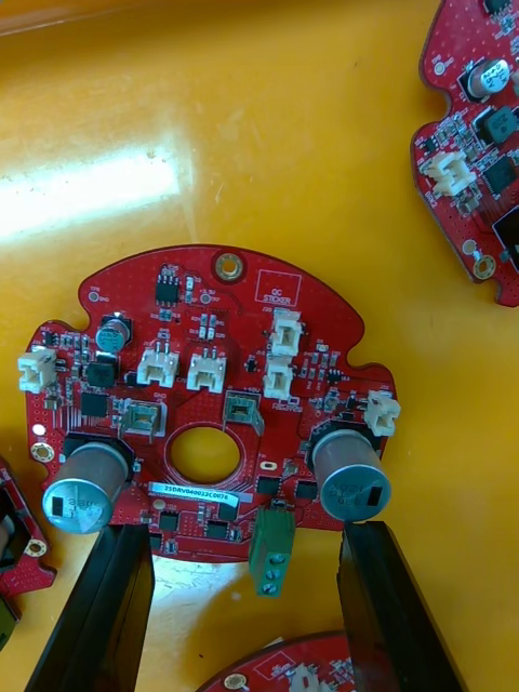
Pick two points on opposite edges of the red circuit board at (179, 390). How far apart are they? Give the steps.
Real size ≈ 7.2 cm
Opposite edges: (35, 332), (310, 444)
Size in the image = √((310 − 35)² + (444 − 332)²) = 297 px
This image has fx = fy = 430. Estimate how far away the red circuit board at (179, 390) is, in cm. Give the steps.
Depth = focal length × real size / size in the image = 430 × 7.2 / 297 = 10.4 cm
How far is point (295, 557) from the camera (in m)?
0.124
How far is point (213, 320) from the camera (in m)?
0.096
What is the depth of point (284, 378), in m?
0.096
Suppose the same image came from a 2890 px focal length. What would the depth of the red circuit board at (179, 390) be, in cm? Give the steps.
Depth = focal length × real size / size in the image = 2890 × 7.2 / 297 = 70.1 cm
